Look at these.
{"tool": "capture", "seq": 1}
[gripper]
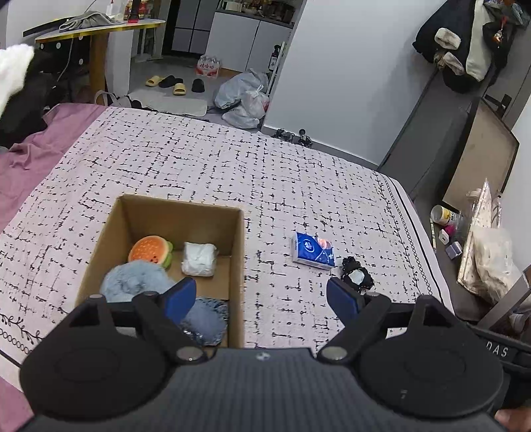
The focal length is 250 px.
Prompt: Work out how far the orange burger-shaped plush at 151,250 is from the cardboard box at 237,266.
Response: The 3D distance between the orange burger-shaped plush at 151,250 and the cardboard box at 237,266 comes to 11.5 centimetres.

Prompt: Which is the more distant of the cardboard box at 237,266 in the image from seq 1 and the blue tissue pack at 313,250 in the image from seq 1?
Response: In terms of distance to the camera, between the cardboard box at 237,266 in the image from seq 1 and the blue tissue pack at 313,250 in the image from seq 1 the larger belongs to the blue tissue pack.

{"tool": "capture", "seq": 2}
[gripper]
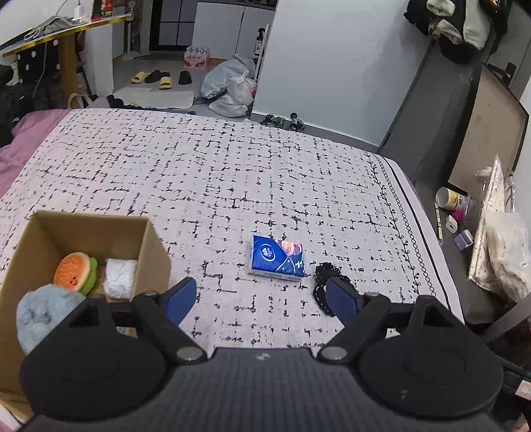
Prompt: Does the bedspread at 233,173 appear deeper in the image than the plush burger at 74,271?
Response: yes

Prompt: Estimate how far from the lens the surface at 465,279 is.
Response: In this image, the depth of the surface at 465,279 is roughly 40.5 centimetres.

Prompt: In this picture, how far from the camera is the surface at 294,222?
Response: Measured from the camera, the surface at 294,222 is 38.4 centimetres away.

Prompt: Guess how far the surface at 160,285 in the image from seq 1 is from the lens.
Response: The camera is separated from the surface at 160,285 in the image from seq 1 by 22.8 centimetres.

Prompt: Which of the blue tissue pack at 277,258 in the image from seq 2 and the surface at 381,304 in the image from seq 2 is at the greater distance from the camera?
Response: Of the blue tissue pack at 277,258 in the image from seq 2 and the surface at 381,304 in the image from seq 2, the one farther from the camera is the blue tissue pack at 277,258 in the image from seq 2.

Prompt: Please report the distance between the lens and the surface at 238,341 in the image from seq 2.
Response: The surface at 238,341 in the image from seq 2 is at a depth of 24.5 centimetres.

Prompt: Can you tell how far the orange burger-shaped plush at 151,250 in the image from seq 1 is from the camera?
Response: Looking through the camera, the orange burger-shaped plush at 151,250 in the image from seq 1 is about 28.2 centimetres away.

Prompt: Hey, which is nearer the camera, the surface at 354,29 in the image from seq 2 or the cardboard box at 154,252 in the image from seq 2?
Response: Of the cardboard box at 154,252 in the image from seq 2 and the surface at 354,29 in the image from seq 2, the one nearer the lens is the cardboard box at 154,252 in the image from seq 2.

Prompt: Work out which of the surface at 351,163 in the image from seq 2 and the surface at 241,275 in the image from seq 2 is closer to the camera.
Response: The surface at 351,163 in the image from seq 2 and the surface at 241,275 in the image from seq 2 differ in depth, and the closer of them is the surface at 241,275 in the image from seq 2.

